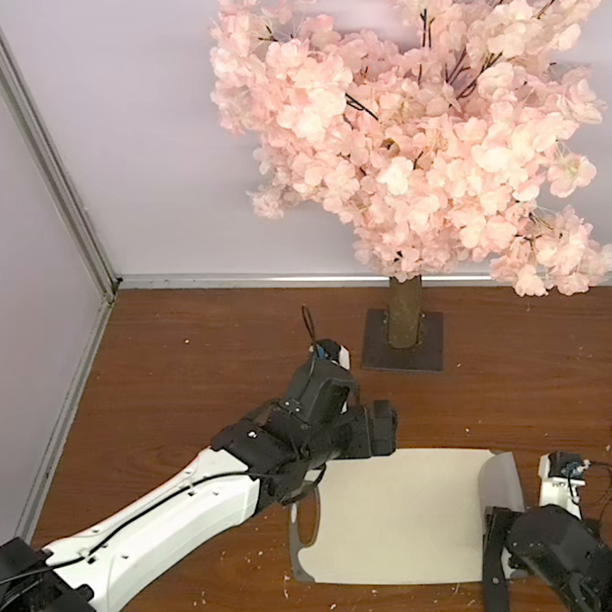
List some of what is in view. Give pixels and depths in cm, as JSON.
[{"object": "pink cherry blossom tree", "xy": [447, 135], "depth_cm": 65.9}, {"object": "dark metal tree base plate", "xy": [378, 350], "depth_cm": 112.5}]
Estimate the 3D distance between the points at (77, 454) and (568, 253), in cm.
82.2
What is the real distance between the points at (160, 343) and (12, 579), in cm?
75.3
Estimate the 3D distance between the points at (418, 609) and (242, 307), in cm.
64.9
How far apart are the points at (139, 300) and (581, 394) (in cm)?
87.2
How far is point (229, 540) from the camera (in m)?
0.910
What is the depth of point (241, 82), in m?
0.638
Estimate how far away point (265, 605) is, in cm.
84.9
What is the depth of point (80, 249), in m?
1.168
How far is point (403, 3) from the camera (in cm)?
71.9
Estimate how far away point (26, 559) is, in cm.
44.6
